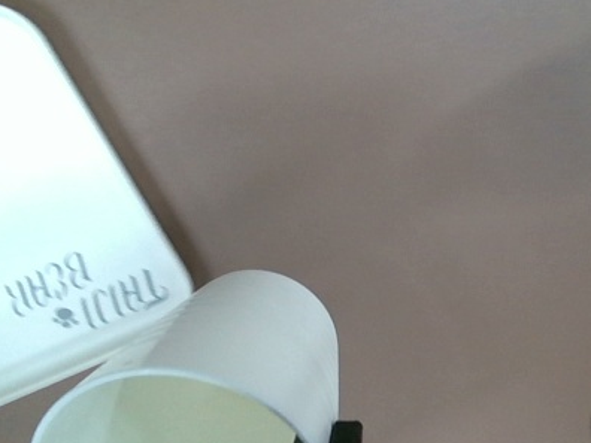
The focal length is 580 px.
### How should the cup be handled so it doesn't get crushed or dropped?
Grip it gently but securely by its side, without squeezing too hard.

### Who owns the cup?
The photo can't tell us that.

### Taking depth into account, what's the distance between the surface at <354, 397> and the cup @ <184, 433>?
Best guess: 232mm.

### which is nearer, the surface at <446, 103> or the surface at <354, 397>
Should be the surface at <446, 103>.

### Is the surface at <33, 154> at a shallower depth than the cup @ <184, 433>?
No

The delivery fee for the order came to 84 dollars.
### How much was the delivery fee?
84 dollars

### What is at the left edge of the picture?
It is a flat white object with rounded corners and dark lettering on it.

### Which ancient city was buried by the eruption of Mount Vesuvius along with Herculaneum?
Pompeii

